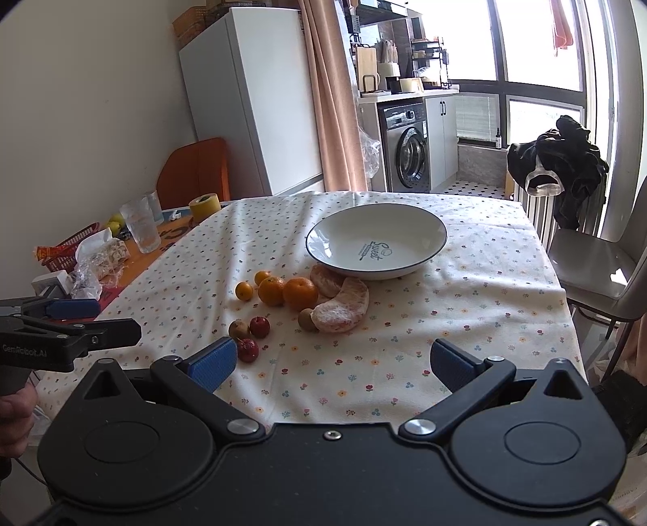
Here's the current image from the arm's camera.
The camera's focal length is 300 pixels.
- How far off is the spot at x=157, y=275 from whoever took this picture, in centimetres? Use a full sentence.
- The spot at x=157, y=275 sits 50.8 cm from the camera.
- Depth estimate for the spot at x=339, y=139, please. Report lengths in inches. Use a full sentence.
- The spot at x=339, y=139 appears at a camera distance of 53.1 in.
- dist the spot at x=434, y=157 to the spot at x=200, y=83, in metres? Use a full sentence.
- The actual distance between the spot at x=434, y=157 and the spot at x=200, y=83 is close to 1.823 m.
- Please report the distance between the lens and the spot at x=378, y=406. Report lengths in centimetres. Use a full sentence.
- The depth of the spot at x=378, y=406 is 24.7 cm.
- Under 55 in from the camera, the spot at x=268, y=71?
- Yep
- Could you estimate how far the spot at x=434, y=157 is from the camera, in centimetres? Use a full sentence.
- The spot at x=434, y=157 lies at roughly 224.2 cm from the camera.
